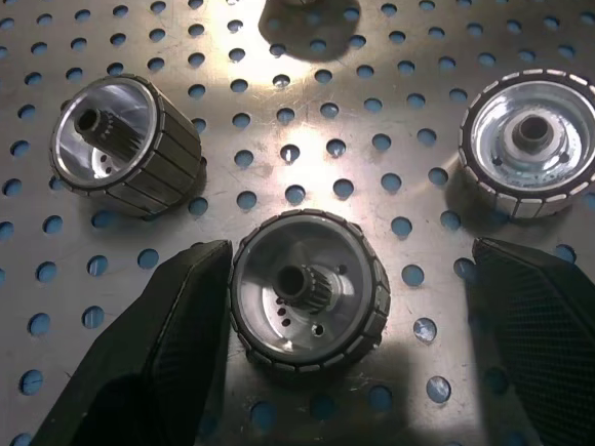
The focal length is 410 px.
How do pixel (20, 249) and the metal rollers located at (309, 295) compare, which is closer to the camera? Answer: metal rollers located at (309, 295)
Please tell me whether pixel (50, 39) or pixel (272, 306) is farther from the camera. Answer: pixel (50, 39)
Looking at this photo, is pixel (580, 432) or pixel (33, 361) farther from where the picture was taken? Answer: pixel (33, 361)
